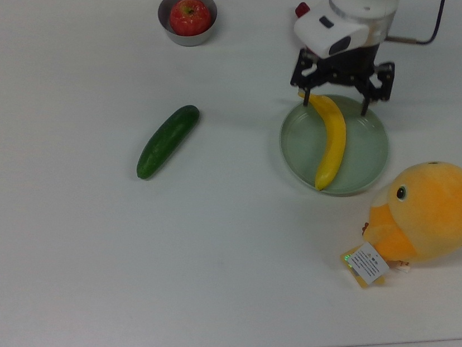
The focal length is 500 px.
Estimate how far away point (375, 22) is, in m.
0.617
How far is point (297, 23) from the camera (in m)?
0.642
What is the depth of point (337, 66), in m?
0.696
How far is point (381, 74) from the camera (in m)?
0.730
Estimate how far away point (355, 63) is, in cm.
68.3
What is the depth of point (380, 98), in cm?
75.8
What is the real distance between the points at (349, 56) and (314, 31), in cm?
7.6
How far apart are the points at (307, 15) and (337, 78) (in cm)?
12.9
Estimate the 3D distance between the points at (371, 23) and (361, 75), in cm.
12.3
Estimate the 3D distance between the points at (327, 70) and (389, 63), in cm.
9.0
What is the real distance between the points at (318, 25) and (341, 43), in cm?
3.6
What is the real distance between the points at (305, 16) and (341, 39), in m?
0.059
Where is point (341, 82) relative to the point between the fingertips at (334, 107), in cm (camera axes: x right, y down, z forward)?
0.0, -3.2, -6.0
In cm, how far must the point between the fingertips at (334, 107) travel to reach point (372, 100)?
6.8
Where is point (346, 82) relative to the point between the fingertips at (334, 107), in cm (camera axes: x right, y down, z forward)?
0.6, -3.1, -6.2
